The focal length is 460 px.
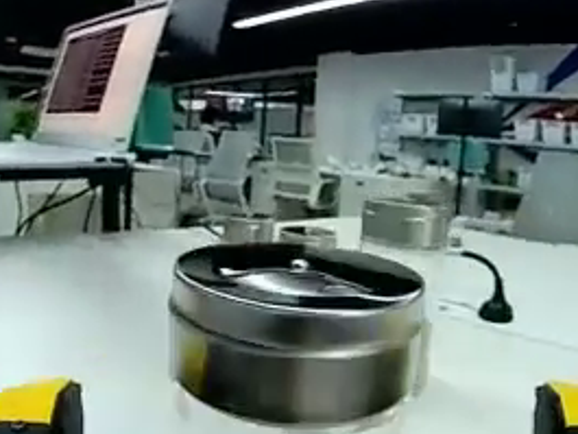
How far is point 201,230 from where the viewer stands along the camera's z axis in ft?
2.65

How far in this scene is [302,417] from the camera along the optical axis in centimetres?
8.2

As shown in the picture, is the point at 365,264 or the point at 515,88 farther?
the point at 515,88

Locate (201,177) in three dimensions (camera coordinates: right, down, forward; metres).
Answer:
(-0.626, -0.277, 3.269)

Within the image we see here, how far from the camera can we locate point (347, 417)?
0.08 metres

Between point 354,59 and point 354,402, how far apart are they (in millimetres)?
5877

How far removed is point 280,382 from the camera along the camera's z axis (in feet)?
0.27

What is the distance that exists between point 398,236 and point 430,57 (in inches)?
217.23

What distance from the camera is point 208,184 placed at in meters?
3.22

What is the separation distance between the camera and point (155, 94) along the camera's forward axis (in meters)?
1.88

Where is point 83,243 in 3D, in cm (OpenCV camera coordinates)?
(-29.2, 4.1, 61.5)

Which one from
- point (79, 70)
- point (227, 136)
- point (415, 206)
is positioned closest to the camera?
point (415, 206)

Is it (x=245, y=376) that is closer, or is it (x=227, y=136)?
(x=245, y=376)

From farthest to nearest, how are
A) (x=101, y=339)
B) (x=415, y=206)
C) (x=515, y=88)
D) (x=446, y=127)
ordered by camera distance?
1. (x=515, y=88)
2. (x=446, y=127)
3. (x=101, y=339)
4. (x=415, y=206)

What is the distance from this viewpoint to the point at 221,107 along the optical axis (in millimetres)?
5284

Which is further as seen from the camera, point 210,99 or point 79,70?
point 210,99

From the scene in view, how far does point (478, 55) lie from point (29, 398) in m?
5.69

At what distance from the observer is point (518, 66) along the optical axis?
481.8 centimetres

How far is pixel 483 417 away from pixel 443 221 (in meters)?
0.13

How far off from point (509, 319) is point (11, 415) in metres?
0.43

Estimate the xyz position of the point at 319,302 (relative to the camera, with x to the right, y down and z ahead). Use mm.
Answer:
(6, 16, 84)

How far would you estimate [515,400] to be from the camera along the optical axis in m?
0.27

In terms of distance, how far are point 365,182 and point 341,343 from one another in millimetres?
3561
